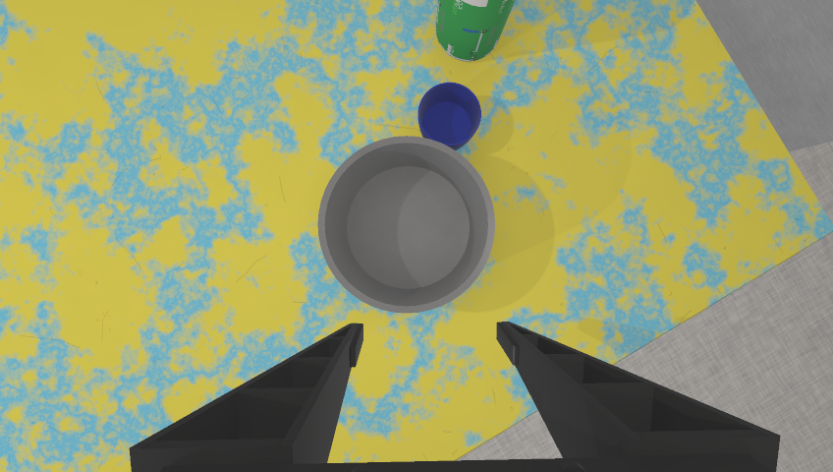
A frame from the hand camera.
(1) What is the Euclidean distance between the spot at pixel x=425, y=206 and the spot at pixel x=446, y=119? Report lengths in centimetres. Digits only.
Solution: 7.3
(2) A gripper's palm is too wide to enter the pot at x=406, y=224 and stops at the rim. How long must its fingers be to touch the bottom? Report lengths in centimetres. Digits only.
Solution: 5.4
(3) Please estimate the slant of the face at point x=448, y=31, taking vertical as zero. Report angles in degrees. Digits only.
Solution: 0
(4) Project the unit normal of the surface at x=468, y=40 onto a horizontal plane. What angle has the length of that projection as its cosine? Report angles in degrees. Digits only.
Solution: 0
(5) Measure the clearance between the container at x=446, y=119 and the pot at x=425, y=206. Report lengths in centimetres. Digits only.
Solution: 0.7
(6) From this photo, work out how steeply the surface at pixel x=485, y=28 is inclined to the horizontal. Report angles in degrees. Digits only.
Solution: 90
